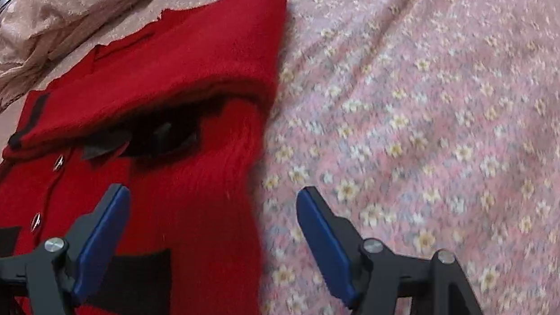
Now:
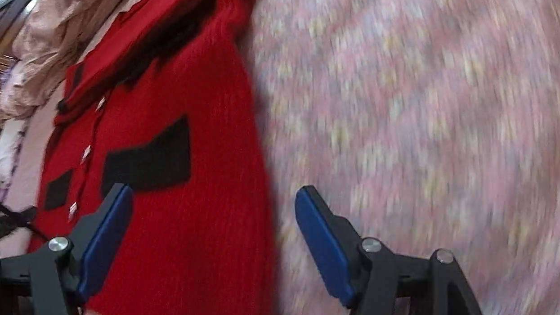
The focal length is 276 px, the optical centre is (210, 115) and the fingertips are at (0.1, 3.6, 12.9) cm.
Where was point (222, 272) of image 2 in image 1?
out of view
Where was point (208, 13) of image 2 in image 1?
[210, 114]
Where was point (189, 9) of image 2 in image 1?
[188, 101]
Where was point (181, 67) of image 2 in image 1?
[171, 191]
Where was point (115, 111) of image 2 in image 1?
[76, 186]
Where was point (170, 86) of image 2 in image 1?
[152, 202]
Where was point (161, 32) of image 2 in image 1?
[146, 113]
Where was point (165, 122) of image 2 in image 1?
[140, 244]
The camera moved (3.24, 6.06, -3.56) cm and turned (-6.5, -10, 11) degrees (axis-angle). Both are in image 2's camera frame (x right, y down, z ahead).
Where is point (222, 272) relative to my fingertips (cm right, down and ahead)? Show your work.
Same point in image 1: out of view, so can't triangulate
Depth by eye ≈ 11.9 cm
Right of the camera ≈ 0.6 cm
Down from the camera ≈ 7.6 cm
From the fingertips = (right, down, depth) - fingertips = (0.6, 7.6, 11.9) - (0.1, 3.6, 12.9) = (0.5, 4.0, -1.0) cm
Between the fingers? no
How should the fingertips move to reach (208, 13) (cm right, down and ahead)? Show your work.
Same point in image 1: (210, 114)
Lens distortion: too large to triangulate
Depth by eye ≈ 21.3 cm
Right of the camera ≈ -0.2 cm
Down from the camera ≈ -8.3 cm
From the fingertips = (right, down, depth) - fingertips = (-0.2, -8.3, 21.3) - (0.1, 3.6, 12.9) = (-0.3, -11.9, 8.4) cm
Between the fingers? no
